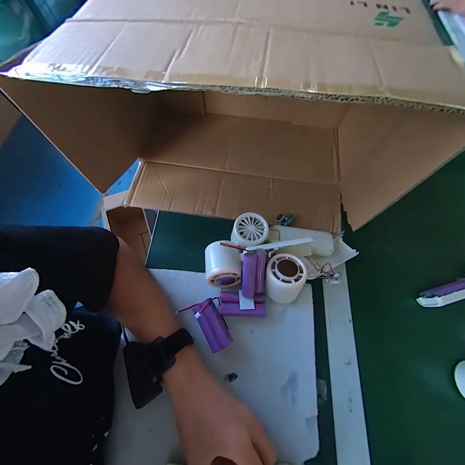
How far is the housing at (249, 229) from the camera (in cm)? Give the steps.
Edge pixels: (232, 230), (269, 230)
Real size ~ 6.1 cm
Apparent size = 269 - 232 = 37 px
Focal length ~ 210 px
Distance = focal length * real size / apparent size = 210 * 6.1 / 37 = 34.6 cm
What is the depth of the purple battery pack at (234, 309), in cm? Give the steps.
Edge pixels: (219, 303), (266, 305)
Real size ~ 6.8 cm
Apparent size = sqrt((266 - 219)**2 + (305 - 303)**2) = 47 px
Distance = focal length * real size / apparent size = 210 * 6.8 / 47 = 30.4 cm
